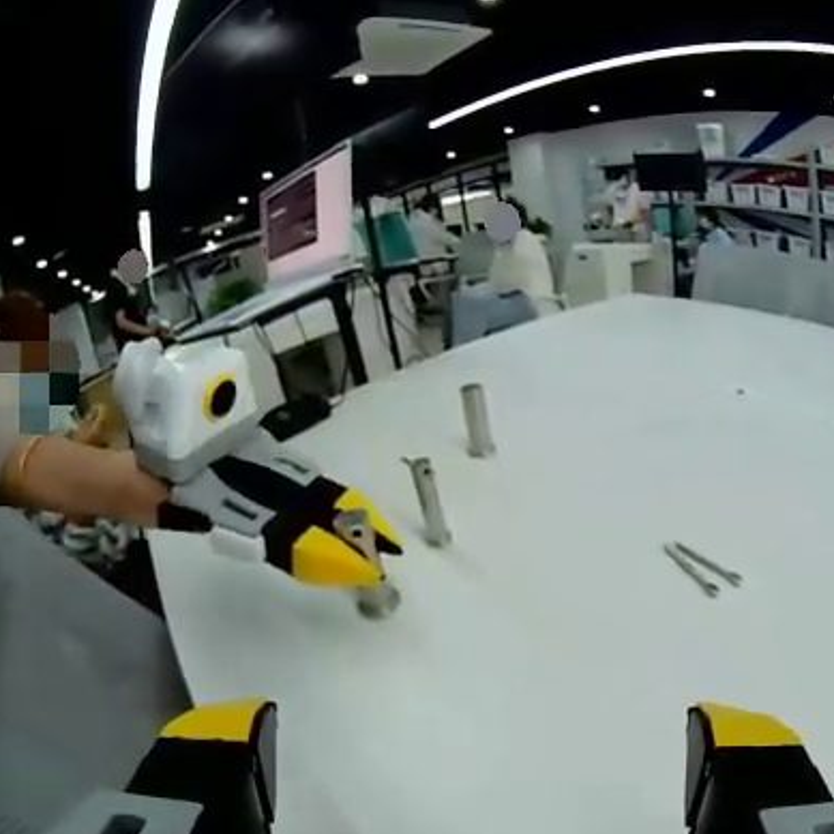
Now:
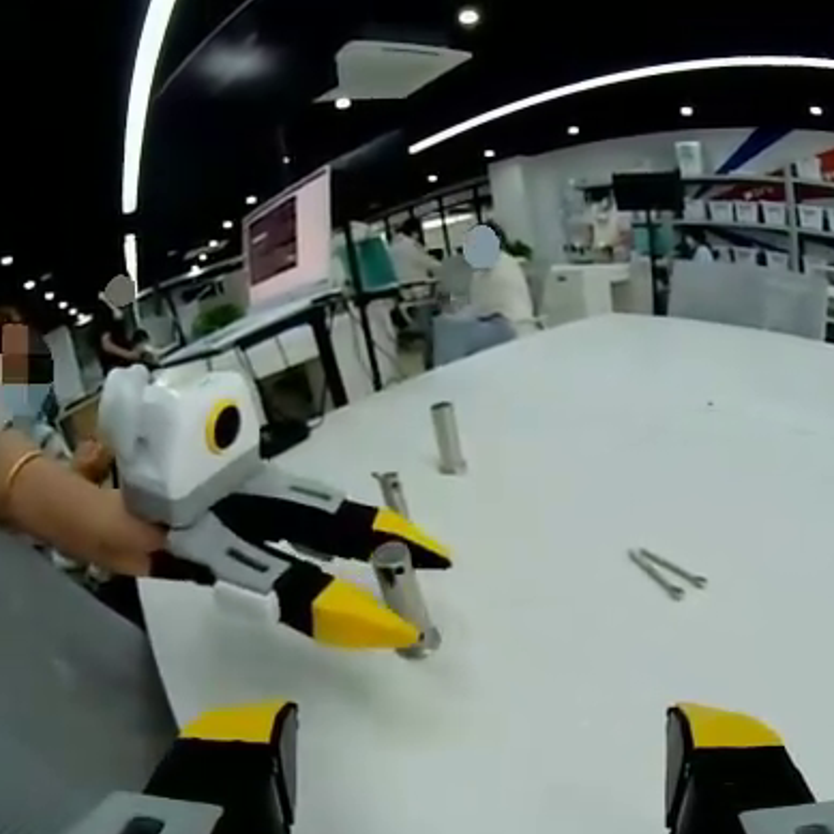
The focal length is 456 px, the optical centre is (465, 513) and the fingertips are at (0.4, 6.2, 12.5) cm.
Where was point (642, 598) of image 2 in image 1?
[675, 593]
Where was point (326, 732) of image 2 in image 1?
[338, 715]
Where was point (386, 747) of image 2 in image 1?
[395, 730]
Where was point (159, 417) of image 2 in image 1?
[165, 387]
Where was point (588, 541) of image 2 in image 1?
[617, 532]
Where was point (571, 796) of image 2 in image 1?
[592, 792]
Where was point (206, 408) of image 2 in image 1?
[205, 381]
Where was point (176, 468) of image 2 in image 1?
[178, 432]
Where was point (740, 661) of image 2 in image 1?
[768, 660]
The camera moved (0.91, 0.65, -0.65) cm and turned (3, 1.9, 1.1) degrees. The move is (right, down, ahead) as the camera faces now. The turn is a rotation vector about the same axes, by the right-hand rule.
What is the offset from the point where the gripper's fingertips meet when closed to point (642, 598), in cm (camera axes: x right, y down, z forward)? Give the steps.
Same point in image 1: (675, 593)
Lens distortion: too large to triangulate
Depth ≈ 24.8 cm
Right of the camera ≈ 10.3 cm
Down from the camera ≈ 4.9 cm
Offset = (right, down, depth) − fingertips = (10.3, 4.9, 24.8) − (0.4, 6.2, 12.5) = (9.9, -1.3, 12.3) cm
Between the fingers? no
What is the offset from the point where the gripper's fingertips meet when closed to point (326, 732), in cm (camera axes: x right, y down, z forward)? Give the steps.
Same point in image 1: (338, 715)
Lens distortion: too large to triangulate
Depth ≈ 20.3 cm
Right of the camera ≈ -7.0 cm
Down from the camera ≈ 11.0 cm
Offset = (right, down, depth) − fingertips = (-7.0, 11.0, 20.3) − (0.4, 6.2, 12.5) = (-7.4, 4.8, 7.8) cm
Between the fingers? no
